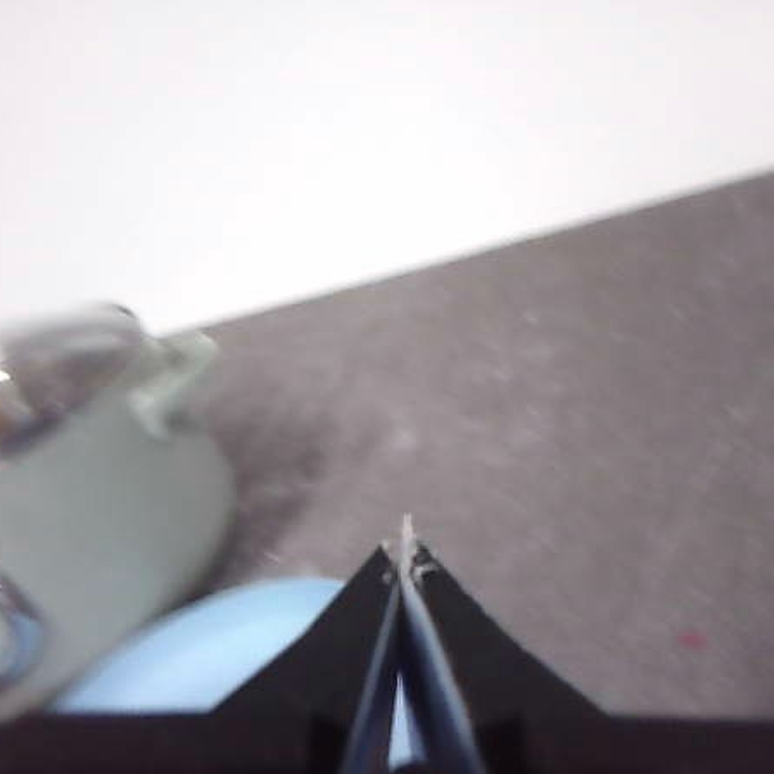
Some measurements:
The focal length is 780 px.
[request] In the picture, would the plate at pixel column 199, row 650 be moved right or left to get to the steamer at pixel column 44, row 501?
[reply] left
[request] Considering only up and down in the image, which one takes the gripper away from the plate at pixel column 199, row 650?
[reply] up
